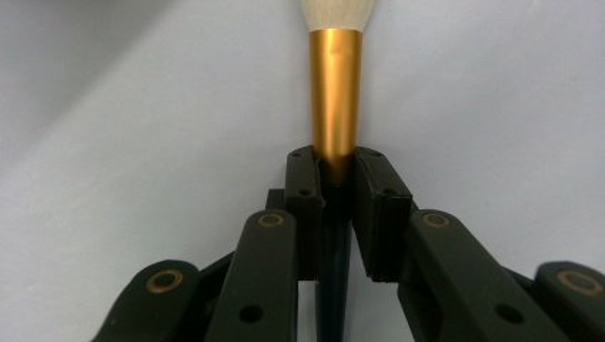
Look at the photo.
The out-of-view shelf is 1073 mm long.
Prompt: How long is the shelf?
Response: The shelf is 1073 mm long.

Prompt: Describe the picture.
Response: A black gripper holds a brush with a gold-colored ferrule and a dark handle against a plain pale surface.

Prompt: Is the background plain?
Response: Yes, it's plain.

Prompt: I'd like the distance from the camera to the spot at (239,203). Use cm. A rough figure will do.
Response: approx. 11 cm

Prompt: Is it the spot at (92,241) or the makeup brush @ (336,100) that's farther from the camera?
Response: the spot at (92,241)

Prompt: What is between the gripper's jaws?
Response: A brush is held between the gripper's two black jaws.

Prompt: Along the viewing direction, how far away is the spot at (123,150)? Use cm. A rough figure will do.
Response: approx. 11 cm

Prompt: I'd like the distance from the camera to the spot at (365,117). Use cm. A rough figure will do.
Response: approx. 11 cm

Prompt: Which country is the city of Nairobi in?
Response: Nairobi is in Kenya.

